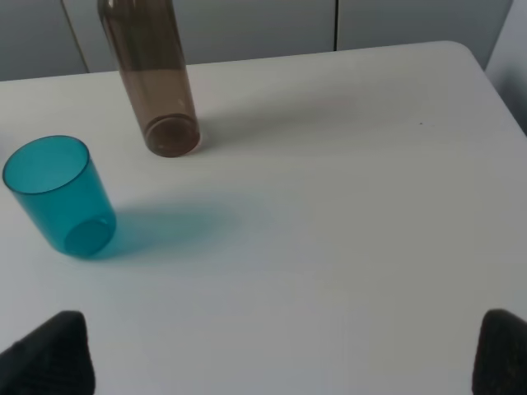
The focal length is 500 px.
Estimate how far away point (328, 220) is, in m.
0.469
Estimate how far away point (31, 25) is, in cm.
73.8
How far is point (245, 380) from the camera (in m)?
0.376
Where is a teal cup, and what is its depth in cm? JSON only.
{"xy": [60, 197], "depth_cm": 39.5}
